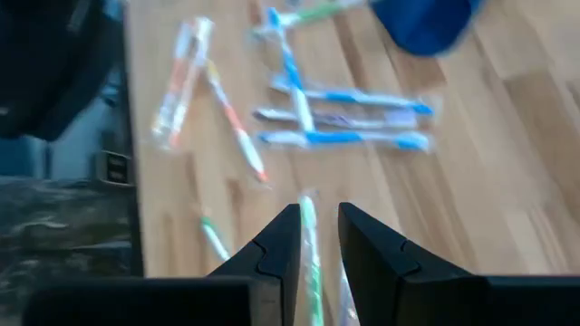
Checking: how far is the point at column 169, row 49 from my camera right now?
432 millimeters
Relative to the camera, is the point at column 221, row 181 farther off than the point at column 491, row 215?
yes
What's the z-distance of the point at column 91, row 293 from the camera?
34 millimeters
Is the camera closer to the point at column 535, row 208 than to the point at column 450, row 291?
no
